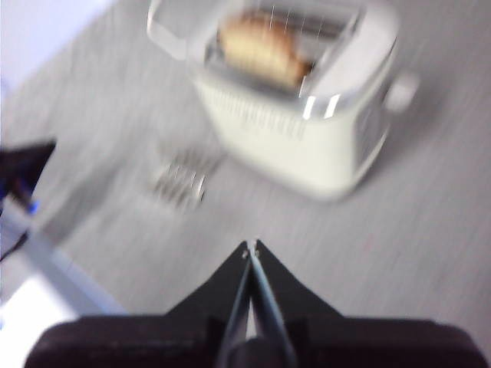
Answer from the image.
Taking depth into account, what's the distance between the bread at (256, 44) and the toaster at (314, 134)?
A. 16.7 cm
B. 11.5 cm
B
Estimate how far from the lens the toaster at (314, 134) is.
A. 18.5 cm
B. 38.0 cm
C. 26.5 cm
B
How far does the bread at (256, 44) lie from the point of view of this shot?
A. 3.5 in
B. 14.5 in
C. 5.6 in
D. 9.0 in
B
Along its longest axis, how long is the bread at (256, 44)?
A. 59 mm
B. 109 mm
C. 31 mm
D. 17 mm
B
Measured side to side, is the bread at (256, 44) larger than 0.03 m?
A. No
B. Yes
B
